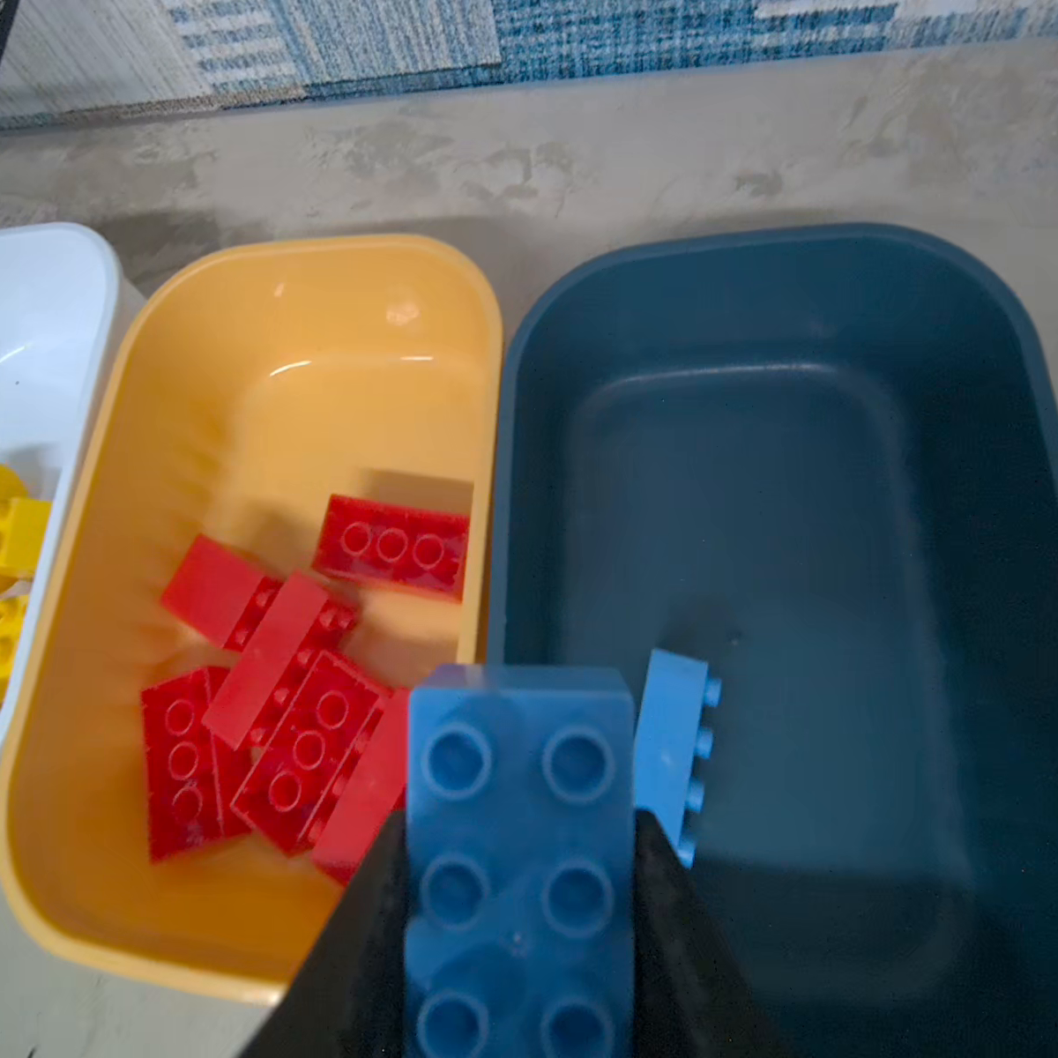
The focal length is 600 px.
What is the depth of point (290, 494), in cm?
28.6
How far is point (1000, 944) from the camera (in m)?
0.180
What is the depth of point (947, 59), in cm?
29.1
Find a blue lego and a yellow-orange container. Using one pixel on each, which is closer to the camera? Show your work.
Blue lego: at (518, 799), depth ≈ 7.7 cm
Yellow-orange container: at (307, 365), depth ≈ 29.8 cm
Depths: 7.7 < 29.8
Answer: blue lego
